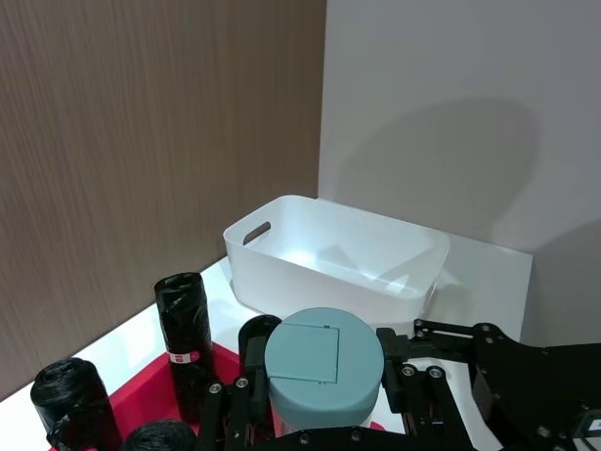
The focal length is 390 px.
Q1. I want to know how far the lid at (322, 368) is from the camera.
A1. Around 16.2 cm

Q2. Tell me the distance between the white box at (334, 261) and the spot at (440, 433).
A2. Around 55.3 cm

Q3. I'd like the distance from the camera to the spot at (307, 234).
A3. Around 70.5 cm

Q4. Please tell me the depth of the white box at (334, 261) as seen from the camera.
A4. Around 69.5 cm

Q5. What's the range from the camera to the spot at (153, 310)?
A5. Around 59.3 cm

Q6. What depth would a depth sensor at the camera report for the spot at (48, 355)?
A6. Around 48.0 cm

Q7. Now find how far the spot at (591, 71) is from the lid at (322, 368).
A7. Around 67.9 cm

